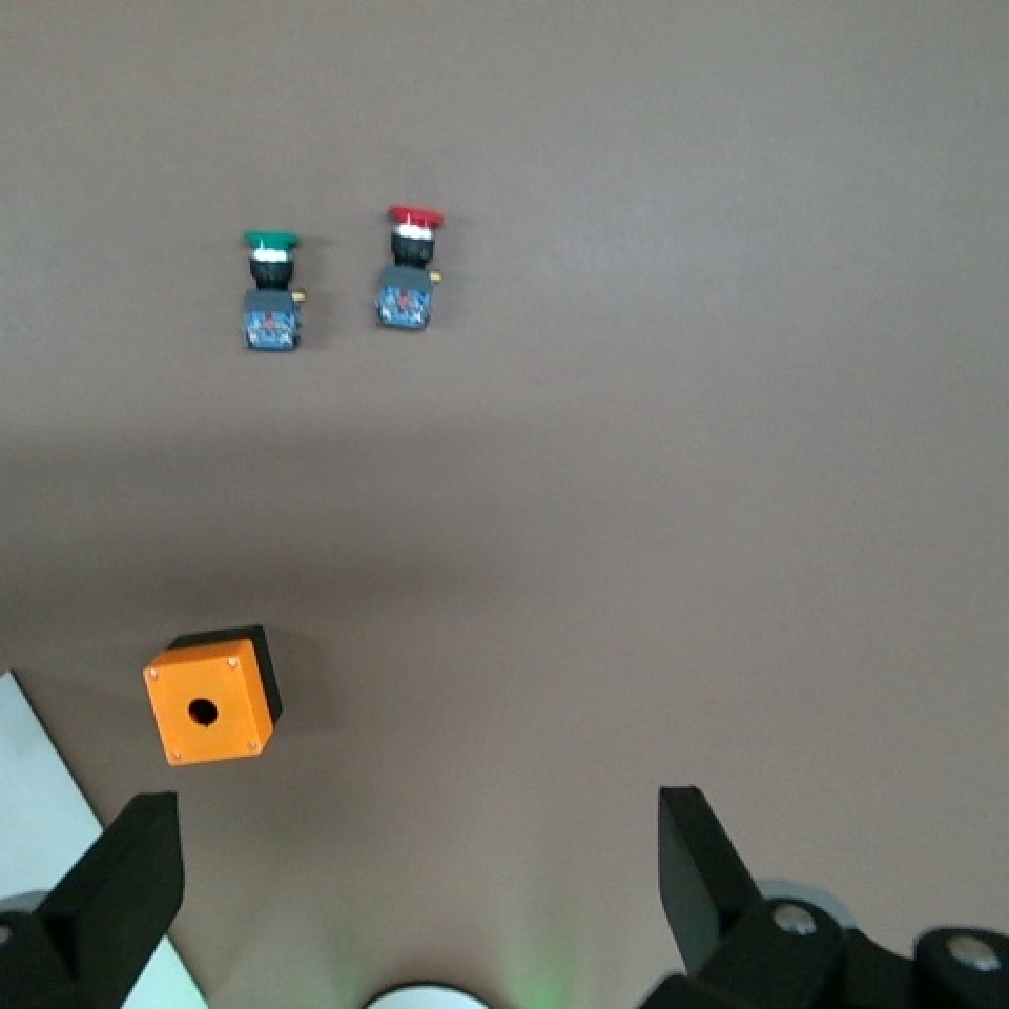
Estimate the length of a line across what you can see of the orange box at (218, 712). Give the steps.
True size ≈ 9.8 cm
Endpoints: (199, 634), (230, 758)
Size in pixels = sqrt((230 - 199)^2 + (758 - 634)^2) = 128 px
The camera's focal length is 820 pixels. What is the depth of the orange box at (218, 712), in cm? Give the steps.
Distance = focal length * true size / size in pixels = 820 * 9.8 / 128 = 62.8 cm
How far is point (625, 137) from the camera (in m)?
0.545
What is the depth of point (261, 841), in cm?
68.2
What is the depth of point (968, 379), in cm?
57.4
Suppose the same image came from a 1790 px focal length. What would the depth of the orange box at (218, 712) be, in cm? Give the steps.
Distance = focal length * true size / size in pixels = 1790 * 9.8 / 128 = 137.0 cm
